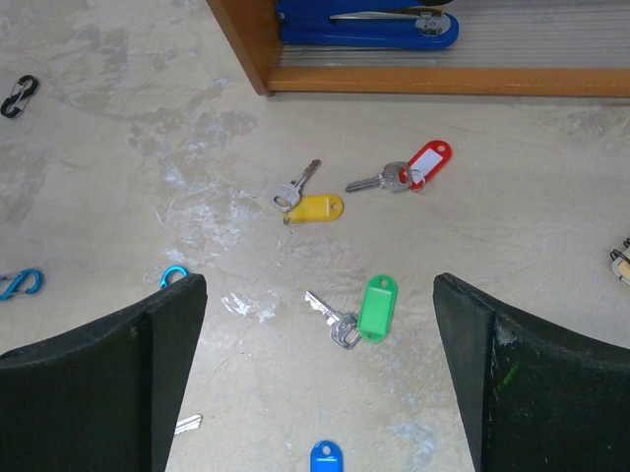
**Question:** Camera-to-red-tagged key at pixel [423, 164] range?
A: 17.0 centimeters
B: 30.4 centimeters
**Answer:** B

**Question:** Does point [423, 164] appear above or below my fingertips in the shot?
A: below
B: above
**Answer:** B

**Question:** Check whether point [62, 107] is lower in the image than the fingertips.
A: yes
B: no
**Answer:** B

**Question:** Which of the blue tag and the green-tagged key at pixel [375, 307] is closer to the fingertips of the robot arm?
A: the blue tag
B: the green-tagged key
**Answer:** B

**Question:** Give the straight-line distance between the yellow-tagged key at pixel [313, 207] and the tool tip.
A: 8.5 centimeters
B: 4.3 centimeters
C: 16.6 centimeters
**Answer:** C

